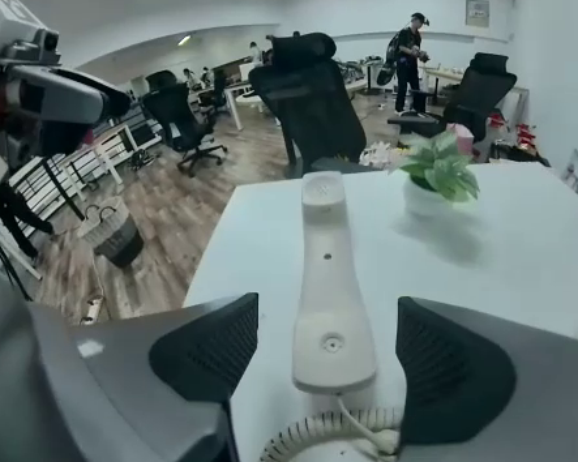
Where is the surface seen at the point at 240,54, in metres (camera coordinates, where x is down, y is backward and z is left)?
(-4.614, -4.120, 1.528)

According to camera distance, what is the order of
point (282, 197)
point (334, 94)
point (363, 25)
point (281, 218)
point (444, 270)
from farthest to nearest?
1. point (363, 25)
2. point (334, 94)
3. point (282, 197)
4. point (281, 218)
5. point (444, 270)

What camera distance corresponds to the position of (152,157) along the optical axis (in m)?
3.16

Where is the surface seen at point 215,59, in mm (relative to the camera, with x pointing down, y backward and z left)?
(-4244, -3947, 2096)

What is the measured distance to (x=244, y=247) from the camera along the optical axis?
9.00 inches

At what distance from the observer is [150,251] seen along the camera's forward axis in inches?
60.70

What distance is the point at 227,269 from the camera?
21.2 centimetres

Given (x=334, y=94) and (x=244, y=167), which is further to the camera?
(x=244, y=167)

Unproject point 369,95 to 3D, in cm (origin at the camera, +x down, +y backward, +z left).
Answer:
(-303.3, -355.6, -173.2)

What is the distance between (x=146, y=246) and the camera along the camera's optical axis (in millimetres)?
1593

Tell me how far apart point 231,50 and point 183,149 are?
4.17m

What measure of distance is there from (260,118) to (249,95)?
2.66m

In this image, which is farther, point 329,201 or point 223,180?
point 223,180

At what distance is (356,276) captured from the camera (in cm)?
17.1

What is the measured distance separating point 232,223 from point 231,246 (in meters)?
0.04

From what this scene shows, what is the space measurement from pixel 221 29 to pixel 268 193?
6169mm

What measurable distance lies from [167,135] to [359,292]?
261.7 centimetres

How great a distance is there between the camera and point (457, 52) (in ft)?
6.55

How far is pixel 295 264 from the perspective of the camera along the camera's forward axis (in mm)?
197

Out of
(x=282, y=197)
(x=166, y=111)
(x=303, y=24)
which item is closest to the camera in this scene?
(x=282, y=197)

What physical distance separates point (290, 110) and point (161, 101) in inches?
76.32

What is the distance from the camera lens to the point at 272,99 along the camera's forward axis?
0.70 meters

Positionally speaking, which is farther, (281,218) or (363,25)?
(363,25)
